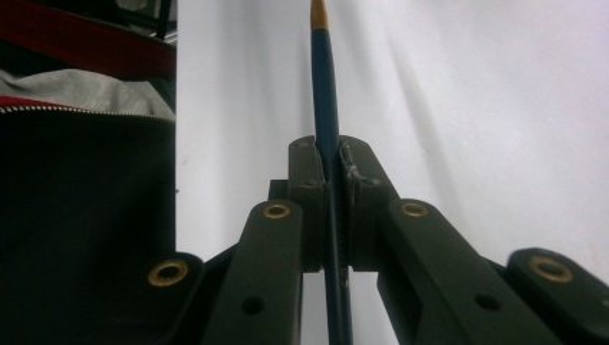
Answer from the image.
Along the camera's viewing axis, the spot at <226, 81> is 8.7 in out.
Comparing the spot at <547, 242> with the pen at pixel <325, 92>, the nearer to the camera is the pen at pixel <325, 92>.
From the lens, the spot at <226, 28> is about 9.5 in away.
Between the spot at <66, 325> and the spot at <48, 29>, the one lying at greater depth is the spot at <48, 29>.
